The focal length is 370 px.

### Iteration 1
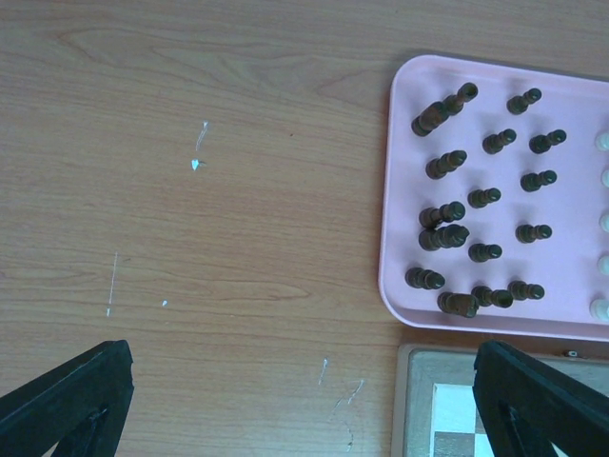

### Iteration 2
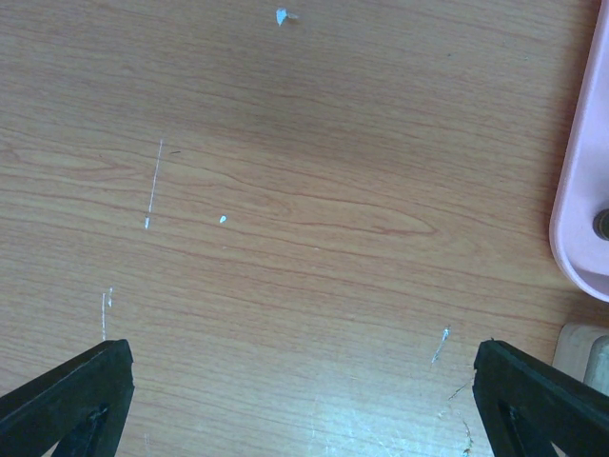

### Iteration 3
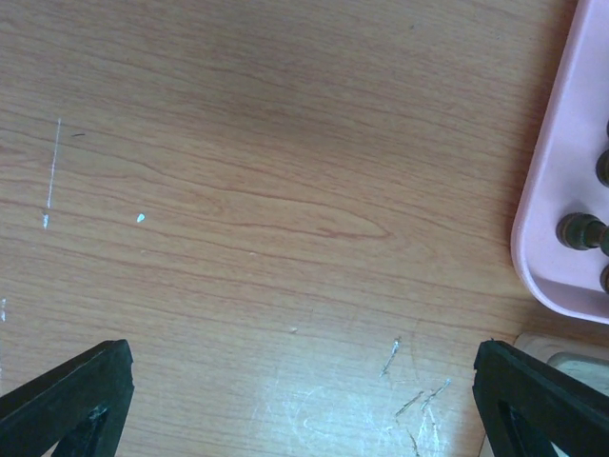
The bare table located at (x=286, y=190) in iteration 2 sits 0.19m from the camera.
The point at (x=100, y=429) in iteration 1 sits 0.08m from the camera.
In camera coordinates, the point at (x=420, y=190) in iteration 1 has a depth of 0.30m.
